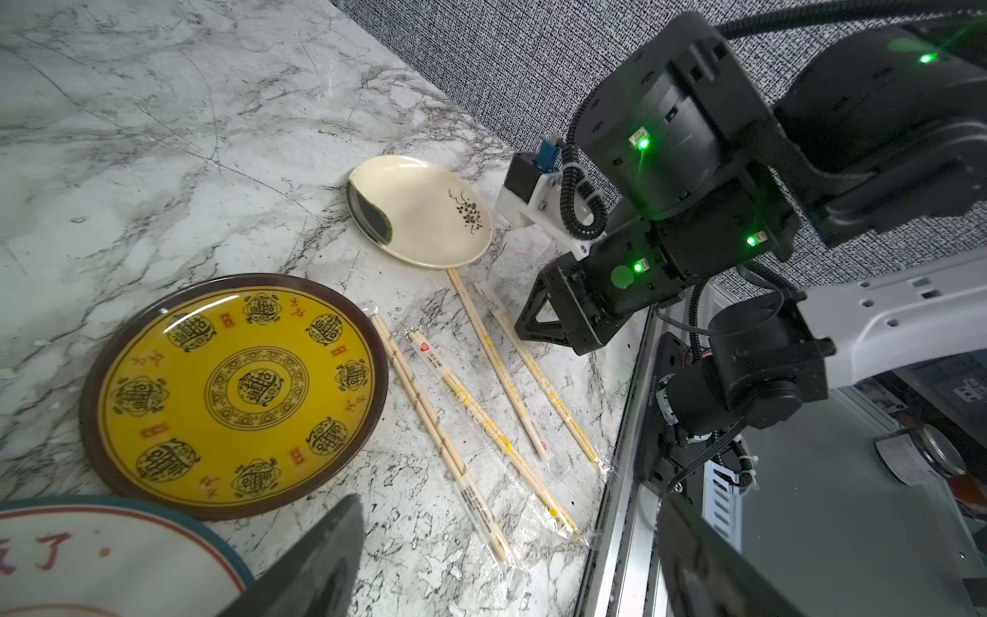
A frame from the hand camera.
<question>how far is the red-rimmed white plate located at (106, 556) off the gripper centerline, left or right? Answer in a sentence.</question>
<answer>To be in line with the red-rimmed white plate located at (106, 556), the fingertips should slide 17.2 centimeters to the left.</answer>
<question>Along the approach direction, how far must the gripper still advance to reach the red-rimmed white plate located at (106, 556)? Answer in a sentence.</question>
<answer>The forward distance from the fingertips along the approach axis to the red-rimmed white plate located at (106, 556) is 2.6 centimeters.</answer>
<question>In its own camera frame, must the tool tip rise or drop to point straight at the red-rimmed white plate located at (106, 556)? Answer in a sentence.</question>
<answer>To point right at the red-rimmed white plate located at (106, 556), the image-frame shift for the gripper is down.</answer>
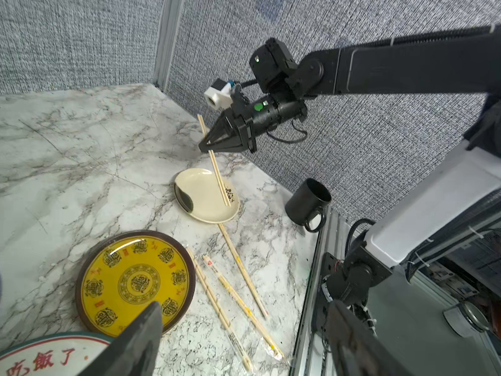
<question>how far is the cream plate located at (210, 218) off the gripper centerline, left or right? Answer in a sentence.</question>
<answer>To be in line with the cream plate, the fingertips should slide 6.4 centimeters to the left.</answer>
<question>Along the approach direction, how far must the gripper still advance to reach the cream plate? Answer in a sentence.</question>
<answer>The forward distance from the fingertips along the approach axis to the cream plate is 29.9 centimeters.</answer>
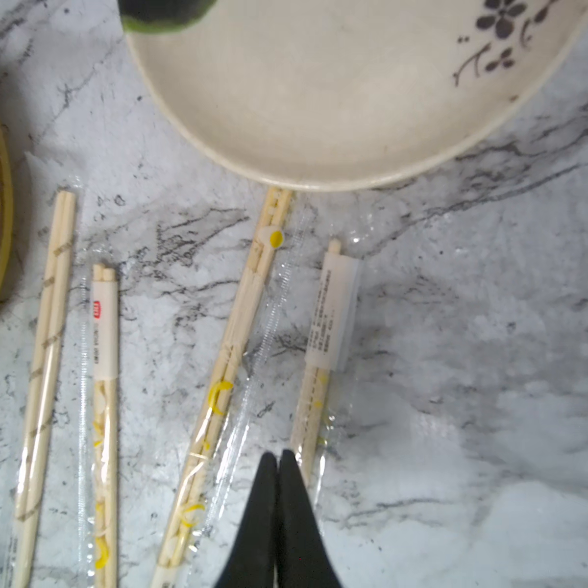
<question>how far is the black flower spray located at (504, 19) off the gripper centerline, left or right? Answer in a sentence.</question>
<answer>To be in line with the black flower spray located at (504, 19), the fingertips should slide 7.0 centimeters to the right.</answer>
<question>Along the approach direction, how far must the gripper still advance to reach the black flower spray located at (504, 19)? Answer in a sentence.</question>
<answer>The forward distance from the fingertips along the approach axis to the black flower spray located at (504, 19) is 6.6 centimeters.</answer>
